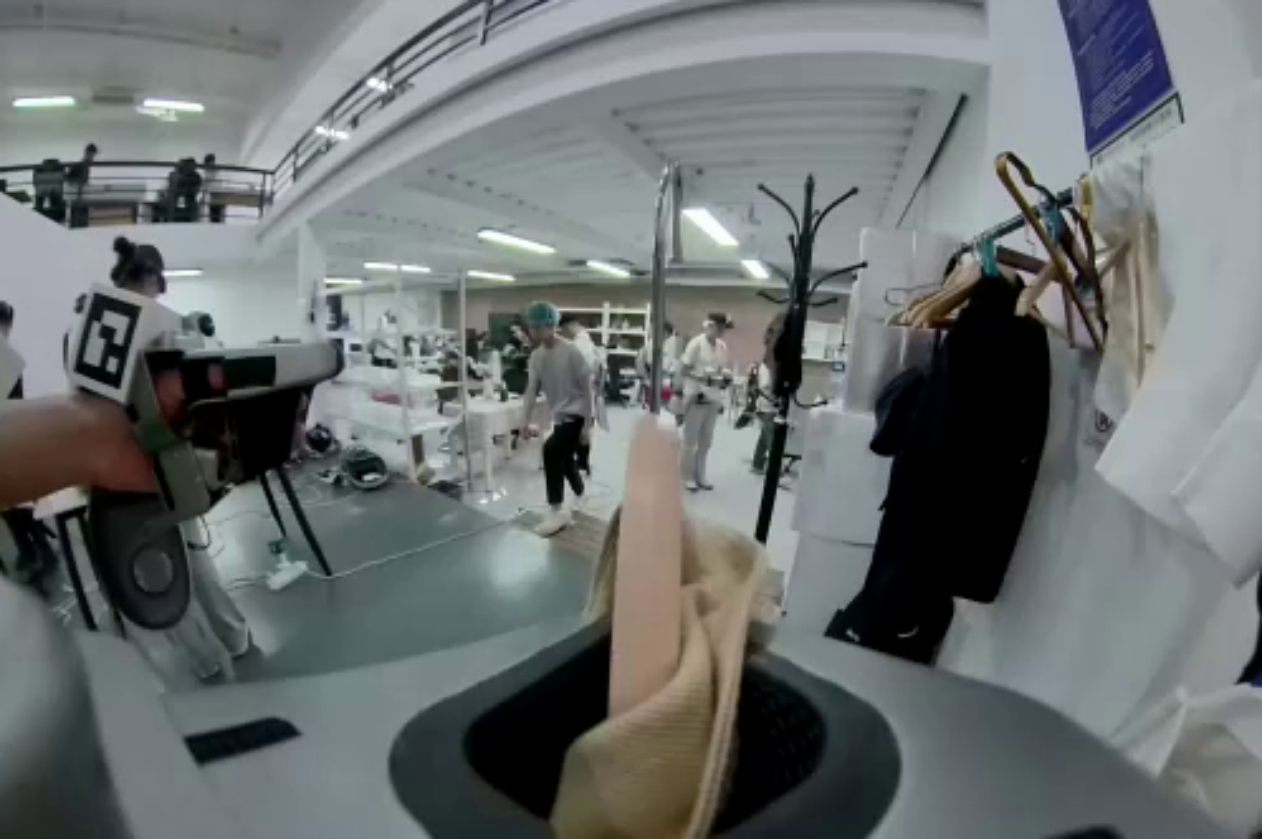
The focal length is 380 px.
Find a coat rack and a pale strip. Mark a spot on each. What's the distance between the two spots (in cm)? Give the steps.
Coat rack: pixel (792, 355), depth ≈ 115.9 cm
Pale strip: pixel (648, 554), depth ≈ 8.0 cm
Gap in the image plane ≈ 48.6 cm
Depth gap = 115.9 - 8.0 = 107.9 cm
Total distance = sqrt(gap in the image plane^2 + depth gap^2) = sqrt(48.6^2 + 107.9^2) = 118.3 cm
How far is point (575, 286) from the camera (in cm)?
539.6
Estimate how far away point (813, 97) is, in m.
1.66
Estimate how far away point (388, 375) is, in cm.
300.2
